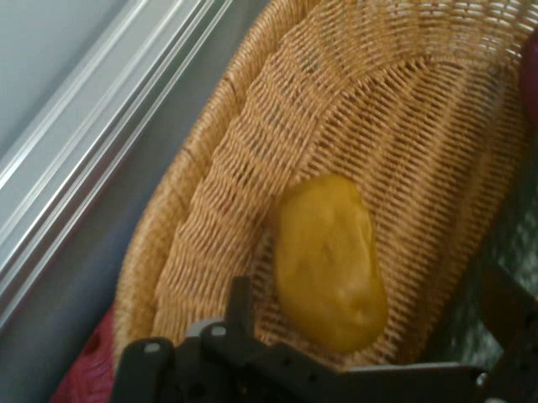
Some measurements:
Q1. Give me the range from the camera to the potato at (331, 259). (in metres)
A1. 0.247

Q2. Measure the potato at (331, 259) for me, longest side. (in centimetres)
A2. 8.9

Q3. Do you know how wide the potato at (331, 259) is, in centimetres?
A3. 5.1

